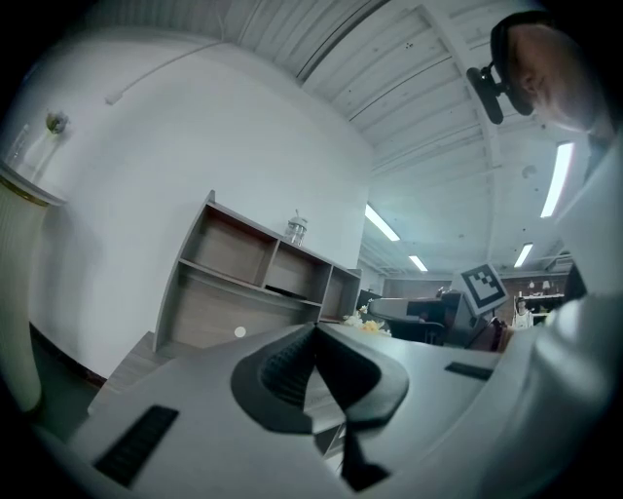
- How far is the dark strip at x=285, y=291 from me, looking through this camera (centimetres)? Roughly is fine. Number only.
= 58
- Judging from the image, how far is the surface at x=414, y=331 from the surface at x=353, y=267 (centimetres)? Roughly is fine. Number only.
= 89
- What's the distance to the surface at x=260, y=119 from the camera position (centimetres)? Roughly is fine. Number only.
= 69
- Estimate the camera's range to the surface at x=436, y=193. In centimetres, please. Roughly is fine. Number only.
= 173
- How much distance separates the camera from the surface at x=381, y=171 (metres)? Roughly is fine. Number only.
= 1.79
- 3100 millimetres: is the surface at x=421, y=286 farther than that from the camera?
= yes
